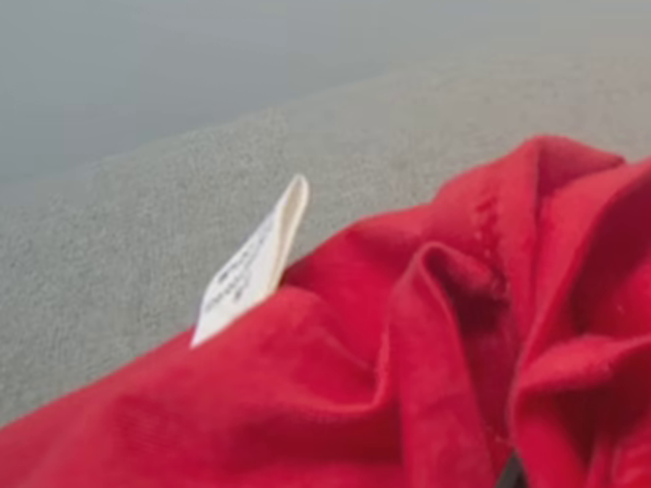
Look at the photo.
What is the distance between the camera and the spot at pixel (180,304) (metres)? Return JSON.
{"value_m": 0.25}

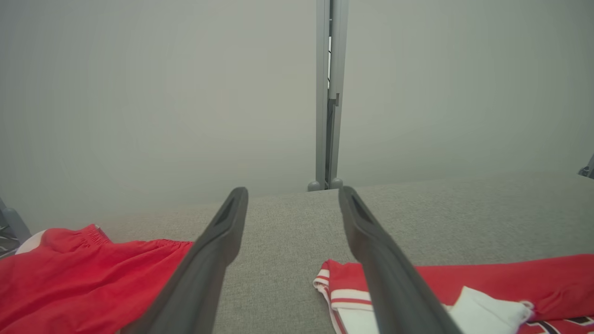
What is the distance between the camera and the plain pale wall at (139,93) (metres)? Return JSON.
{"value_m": 0.56}

